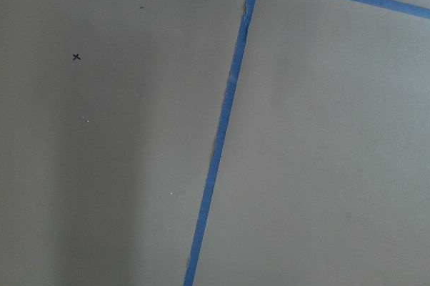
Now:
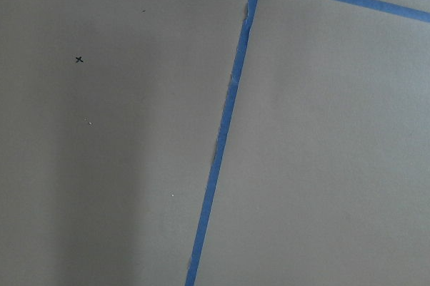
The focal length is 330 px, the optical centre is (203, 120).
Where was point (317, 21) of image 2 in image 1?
[316, 18]
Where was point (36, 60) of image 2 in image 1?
[33, 58]
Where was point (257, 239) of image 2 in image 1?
[256, 238]
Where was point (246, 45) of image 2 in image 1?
[244, 42]
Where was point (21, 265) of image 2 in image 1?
[19, 264]
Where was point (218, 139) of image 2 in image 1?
[216, 137]
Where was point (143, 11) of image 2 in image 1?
[141, 7]
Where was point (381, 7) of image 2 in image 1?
[381, 3]
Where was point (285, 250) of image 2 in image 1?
[284, 249]
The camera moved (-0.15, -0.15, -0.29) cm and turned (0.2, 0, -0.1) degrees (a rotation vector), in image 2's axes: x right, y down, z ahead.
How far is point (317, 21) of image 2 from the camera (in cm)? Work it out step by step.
Same point in image 1: (316, 18)
Lens distortion: small
With the camera's turn undone = (316, 18) rotated by (-0.2, 0, 0.1) degrees = (316, 19)
Disparity in y = 19 − 21 = -2 px, too small to triangulate
Depth ≈ 35.3 cm
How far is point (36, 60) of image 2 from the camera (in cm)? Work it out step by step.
Same point in image 1: (33, 58)
Lens distortion: small
With the camera's turn undone = (33, 58) rotated by (-0.2, 0, 0.1) degrees = (33, 59)
Disparity in x = 33 − 36 = -3 px, too small to triangulate
Depth ≈ 34.7 cm
